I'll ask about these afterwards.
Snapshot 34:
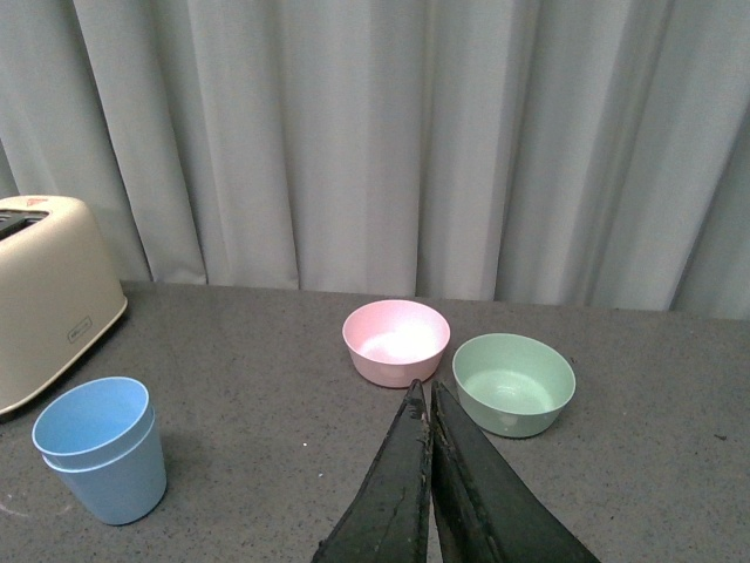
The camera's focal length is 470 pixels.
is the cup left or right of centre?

left

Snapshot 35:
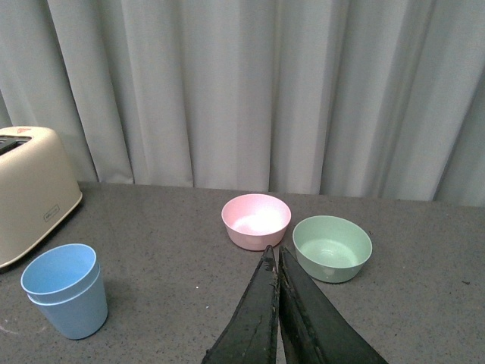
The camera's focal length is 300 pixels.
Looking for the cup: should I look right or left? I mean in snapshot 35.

left

